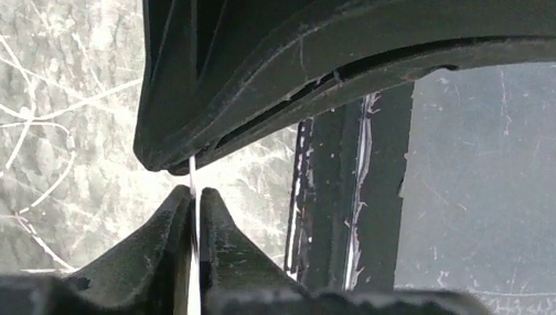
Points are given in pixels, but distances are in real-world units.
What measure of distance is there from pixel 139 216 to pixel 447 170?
310mm

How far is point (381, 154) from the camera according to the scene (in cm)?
46.2

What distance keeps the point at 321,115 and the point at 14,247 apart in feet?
0.894

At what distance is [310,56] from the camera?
0.079m

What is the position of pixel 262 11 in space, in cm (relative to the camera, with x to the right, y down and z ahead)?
(-0.3, -2.8, 9.0)

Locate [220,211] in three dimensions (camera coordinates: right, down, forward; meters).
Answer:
(-0.015, 0.013, 0.120)

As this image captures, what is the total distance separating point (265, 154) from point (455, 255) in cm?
24.3

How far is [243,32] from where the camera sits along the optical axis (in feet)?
0.312

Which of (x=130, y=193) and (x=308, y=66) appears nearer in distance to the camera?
(x=308, y=66)

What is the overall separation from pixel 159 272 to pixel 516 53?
0.227 ft

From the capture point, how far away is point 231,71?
0.326 ft

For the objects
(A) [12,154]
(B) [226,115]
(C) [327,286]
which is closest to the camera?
(B) [226,115]

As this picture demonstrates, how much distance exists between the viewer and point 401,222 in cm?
48.2

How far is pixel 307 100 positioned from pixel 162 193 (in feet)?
0.968

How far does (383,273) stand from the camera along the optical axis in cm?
47.8

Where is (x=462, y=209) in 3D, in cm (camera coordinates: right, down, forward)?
(18.7, 5.2, 51.8)

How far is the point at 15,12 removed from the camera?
0.312 meters

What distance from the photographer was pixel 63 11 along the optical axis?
32.6 centimetres

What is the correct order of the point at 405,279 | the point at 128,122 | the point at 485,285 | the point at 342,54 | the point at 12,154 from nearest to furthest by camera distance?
the point at 342,54 < the point at 12,154 < the point at 128,122 < the point at 405,279 < the point at 485,285

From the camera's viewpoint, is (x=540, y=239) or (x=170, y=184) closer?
(x=170, y=184)

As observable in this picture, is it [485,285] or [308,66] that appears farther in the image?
[485,285]

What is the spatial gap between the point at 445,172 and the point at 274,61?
452 millimetres

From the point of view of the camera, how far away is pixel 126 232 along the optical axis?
36.5 centimetres
